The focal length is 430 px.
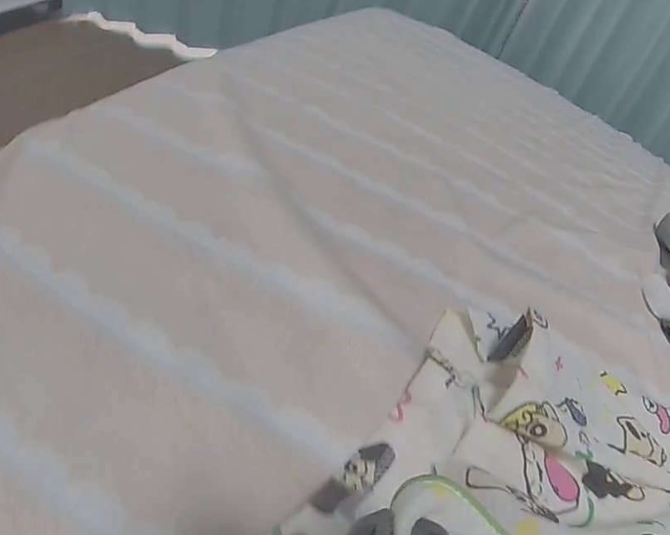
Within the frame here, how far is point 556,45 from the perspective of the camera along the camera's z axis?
1.110 m

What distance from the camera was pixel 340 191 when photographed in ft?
1.133

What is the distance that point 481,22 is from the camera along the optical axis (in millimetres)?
1148

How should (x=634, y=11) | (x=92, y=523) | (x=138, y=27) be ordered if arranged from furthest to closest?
(x=138, y=27), (x=634, y=11), (x=92, y=523)

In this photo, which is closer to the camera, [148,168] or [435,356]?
[435,356]

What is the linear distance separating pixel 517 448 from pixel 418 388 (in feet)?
0.199

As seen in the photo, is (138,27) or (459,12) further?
(138,27)

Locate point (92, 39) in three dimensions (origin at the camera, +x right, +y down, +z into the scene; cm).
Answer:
(-94.9, -87.5, 147.6)

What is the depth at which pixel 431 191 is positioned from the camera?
38.8 cm

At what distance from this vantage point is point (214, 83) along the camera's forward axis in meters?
0.427

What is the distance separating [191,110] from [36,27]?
5.715ft

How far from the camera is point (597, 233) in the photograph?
0.435 meters

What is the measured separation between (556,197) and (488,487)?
0.406 metres

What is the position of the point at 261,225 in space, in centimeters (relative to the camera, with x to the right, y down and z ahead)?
(-4.9, -2.8, 28.6)

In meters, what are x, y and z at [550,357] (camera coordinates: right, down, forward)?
(0.120, 0.050, 0.219)

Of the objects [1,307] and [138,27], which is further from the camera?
[138,27]

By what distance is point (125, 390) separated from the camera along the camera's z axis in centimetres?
18.4

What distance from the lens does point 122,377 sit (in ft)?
0.616

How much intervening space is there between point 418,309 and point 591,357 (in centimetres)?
14.3

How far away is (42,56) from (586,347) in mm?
1768

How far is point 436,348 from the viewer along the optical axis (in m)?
0.244

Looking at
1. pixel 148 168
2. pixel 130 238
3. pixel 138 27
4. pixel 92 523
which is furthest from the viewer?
pixel 138 27

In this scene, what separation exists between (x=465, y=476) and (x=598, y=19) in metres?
1.367
